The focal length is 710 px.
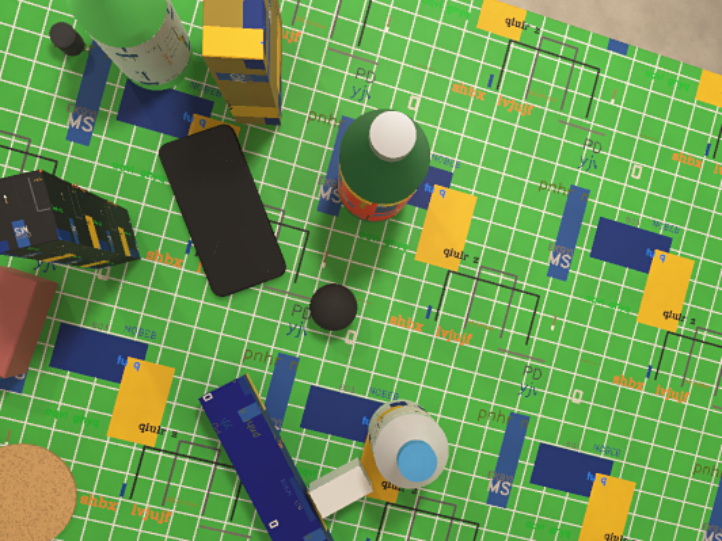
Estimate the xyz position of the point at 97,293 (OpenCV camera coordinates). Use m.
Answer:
(-0.234, 0.022, 0.649)

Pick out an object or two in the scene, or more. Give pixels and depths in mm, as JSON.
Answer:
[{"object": "phone", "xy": [223, 210], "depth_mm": 649}, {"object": "block", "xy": [339, 487], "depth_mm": 616}, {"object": "box", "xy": [273, 483], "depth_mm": 612}, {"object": "bottle", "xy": [126, 11], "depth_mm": 522}]

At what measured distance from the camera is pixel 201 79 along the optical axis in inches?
26.08

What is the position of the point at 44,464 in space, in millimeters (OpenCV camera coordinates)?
(-279, 172, 636)

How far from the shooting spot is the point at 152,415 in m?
0.646

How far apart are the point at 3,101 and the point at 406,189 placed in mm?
380

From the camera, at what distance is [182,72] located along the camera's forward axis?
649mm

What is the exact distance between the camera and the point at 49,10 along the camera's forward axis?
0.660 metres

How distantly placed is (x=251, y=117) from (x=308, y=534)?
1.213 ft

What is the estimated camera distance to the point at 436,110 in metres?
0.671

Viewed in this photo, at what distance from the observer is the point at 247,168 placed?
0.653 m

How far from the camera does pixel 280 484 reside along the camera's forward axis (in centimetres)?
61.2

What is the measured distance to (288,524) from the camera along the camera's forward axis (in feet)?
2.002

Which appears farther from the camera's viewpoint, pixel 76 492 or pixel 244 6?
pixel 76 492

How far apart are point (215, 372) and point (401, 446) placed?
0.202 m

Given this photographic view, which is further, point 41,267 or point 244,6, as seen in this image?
point 41,267

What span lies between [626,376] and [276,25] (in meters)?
0.450
